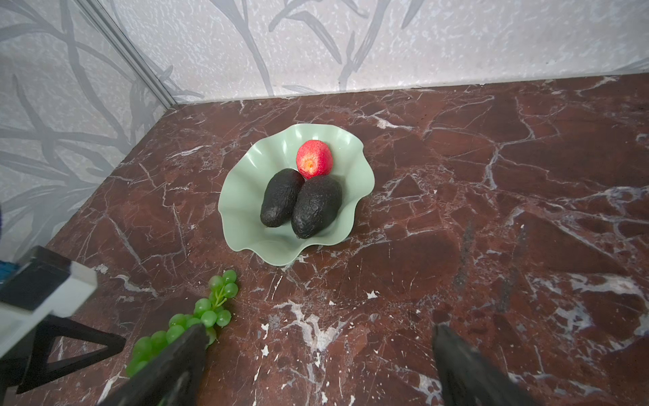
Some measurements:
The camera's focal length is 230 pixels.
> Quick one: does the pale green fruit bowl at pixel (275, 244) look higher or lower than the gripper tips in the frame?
Higher.
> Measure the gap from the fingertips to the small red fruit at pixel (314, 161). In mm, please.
Around 263 mm.
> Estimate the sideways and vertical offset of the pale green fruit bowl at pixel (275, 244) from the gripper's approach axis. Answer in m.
0.053 m left / 0.104 m down.
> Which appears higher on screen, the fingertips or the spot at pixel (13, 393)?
The fingertips.
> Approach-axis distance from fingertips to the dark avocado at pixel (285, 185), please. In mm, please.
Around 248 mm.
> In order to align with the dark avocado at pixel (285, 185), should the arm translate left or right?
Left.
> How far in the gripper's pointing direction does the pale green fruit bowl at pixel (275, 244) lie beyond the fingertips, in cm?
Around 20.1 cm.
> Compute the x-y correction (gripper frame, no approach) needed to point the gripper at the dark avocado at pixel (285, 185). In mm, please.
41 mm left / 39 mm down.
